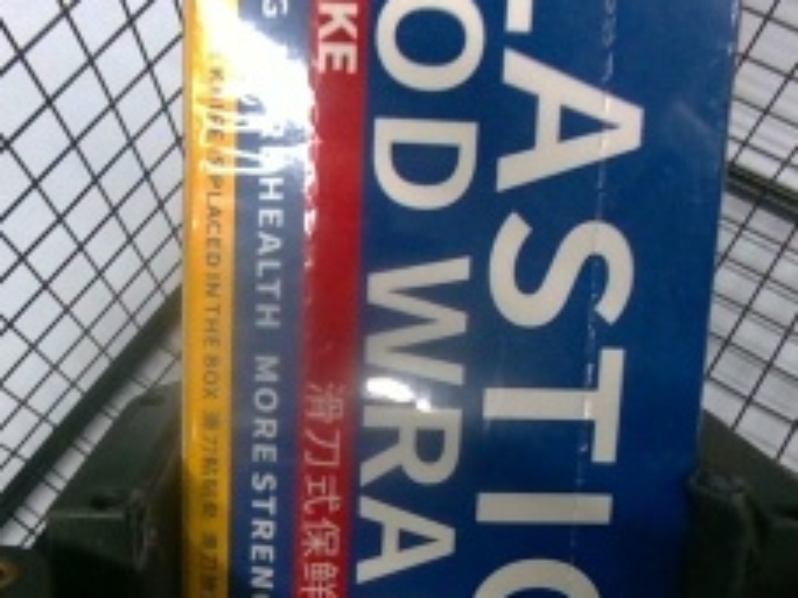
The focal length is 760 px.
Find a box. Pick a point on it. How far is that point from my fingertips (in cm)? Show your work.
Where the fingertips would meet: pixel (391, 449), depth ~ 11.2 cm
Box: pixel (460, 138), depth ~ 6.8 cm
Ahead = object depth - fingertip depth = 6.8 - 11.2 = -4.4 cm
Right of the fingertips ~ 0.3 cm
Down from the fingertips ~ -3.0 cm
Straight-line distance = sqrt(ahead**2 + right**2 + down**2) = sqrt((-4.4)**2 + 0.3**2 + (-3.0)**2) = 5.3 cm
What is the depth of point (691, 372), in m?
0.070
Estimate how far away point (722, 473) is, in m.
0.073
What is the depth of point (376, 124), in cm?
6.8
